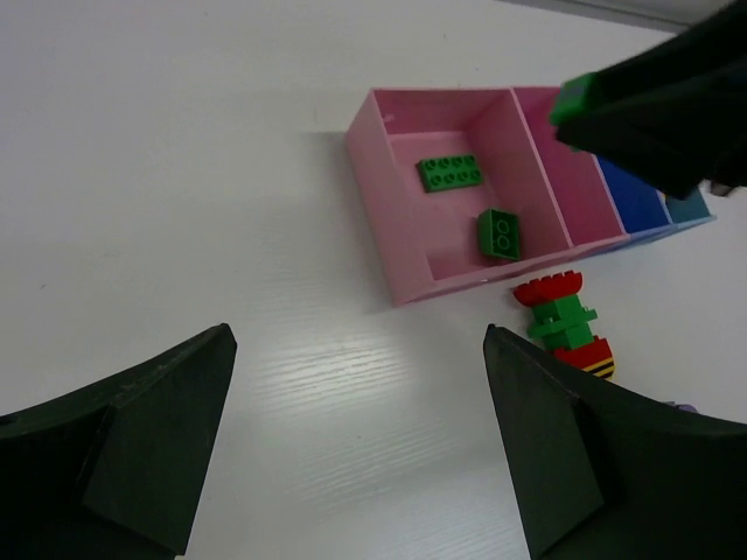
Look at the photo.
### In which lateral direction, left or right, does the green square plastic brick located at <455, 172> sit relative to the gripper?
right

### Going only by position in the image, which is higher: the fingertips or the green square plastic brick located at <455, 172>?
the green square plastic brick located at <455, 172>

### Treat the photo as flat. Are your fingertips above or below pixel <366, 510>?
above

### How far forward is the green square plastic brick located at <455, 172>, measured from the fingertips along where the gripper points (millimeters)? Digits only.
286

